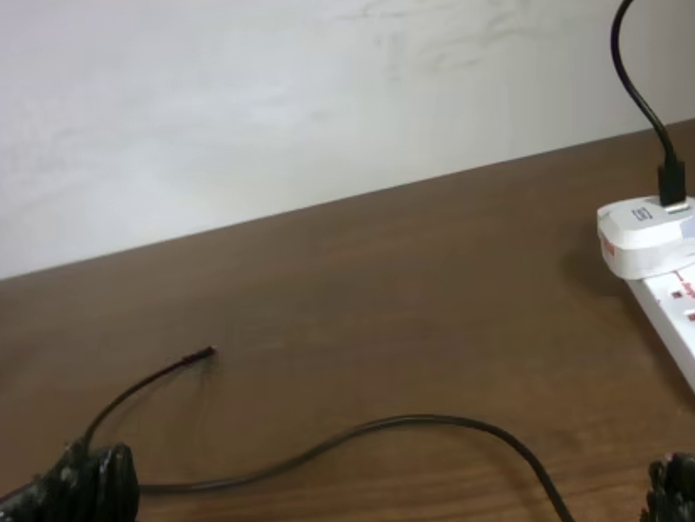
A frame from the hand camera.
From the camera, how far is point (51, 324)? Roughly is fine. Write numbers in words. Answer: Fifty-eight centimetres
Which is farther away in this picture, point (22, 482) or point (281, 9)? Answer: Point (281, 9)
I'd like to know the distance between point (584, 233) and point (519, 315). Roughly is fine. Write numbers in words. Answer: Eleven centimetres
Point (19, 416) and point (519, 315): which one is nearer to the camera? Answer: Point (519, 315)
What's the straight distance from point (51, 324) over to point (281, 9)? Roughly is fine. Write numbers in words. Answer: Thirty-nine centimetres
